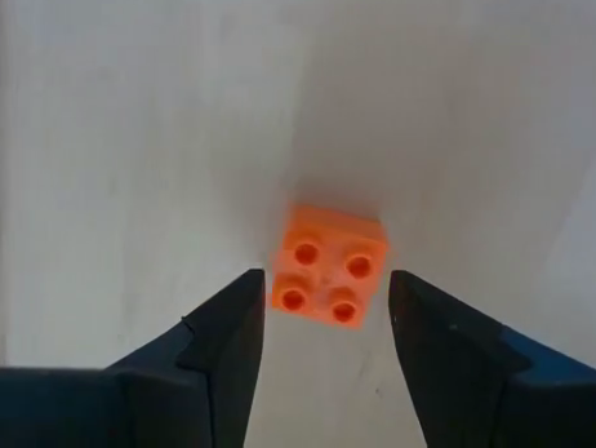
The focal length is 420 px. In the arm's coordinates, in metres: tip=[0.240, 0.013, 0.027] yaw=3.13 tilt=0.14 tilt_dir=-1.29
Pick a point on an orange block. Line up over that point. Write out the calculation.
Orange block: at (330, 267)
Going straight down, the gripper lands at: (321, 268)
Error right in the picture ≈ 0.003 m
Error up in the picture ≈ 0.000 m
Picture right, in the arm's axes = (cos(yaw), sin(yaw)) = (cos(3.13), sin(3.13)) = (-1.000, 0.012)
Picture up, in the arm's axes = (-sin(yaw), cos(yaw)) = (-0.012, -1.000)
Move = error right × picture right + error up × picture up = 0.003 × (-1.000, 0.012) + 0.000 × (-0.012, -1.000) = (-0.003, 0.000) m
Goal = tip + move = (0.240, 0.013) + (-0.003, 0.000) = (0.237, 0.013) m
Distance to move = √((-0.003)² + 0.000²) = 0.003 m
Lined up before the move (within 0.02 m)? 0.003 < 0.02, so yes
